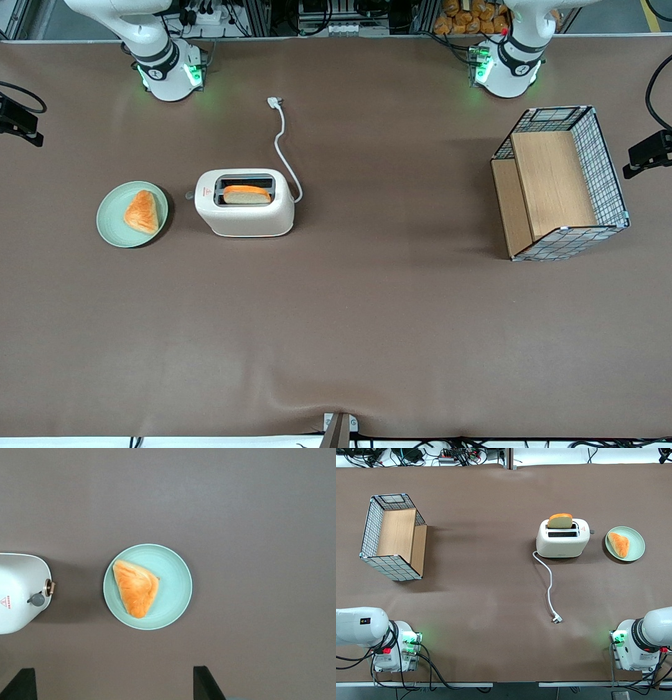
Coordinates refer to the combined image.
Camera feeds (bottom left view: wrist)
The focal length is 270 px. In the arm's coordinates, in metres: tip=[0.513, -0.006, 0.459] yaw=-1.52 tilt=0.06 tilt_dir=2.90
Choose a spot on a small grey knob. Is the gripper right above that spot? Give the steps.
Small grey knob: at (37, 600)
Going straight down, the gripper lands at: (133, 560)
Error right in the picture ≈ -0.171 m
Error up in the picture ≈ -0.051 m
Picture right, in the arm's axes = (cos(yaw), sin(yaw)) = (cos(-1.52), sin(-1.52)) = (0.051, -0.999)
Picture up, in the arm's axes = (-sin(yaw), cos(yaw)) = (0.999, 0.051)
Move = error right · picture right + error up · picture up = -0.171 · (0.051, -0.999) + (-0.051) · (0.999, 0.051) = (-0.060, 0.168) m
New position = tip + move = (0.513, -0.006) + (-0.060, 0.168) = (0.453, 0.162) m
Length of the move = √((-0.060)² + 0.168²) = 0.178 m
Lined up (within 0.02 m)? 0.178 ≥ 0.02, so no
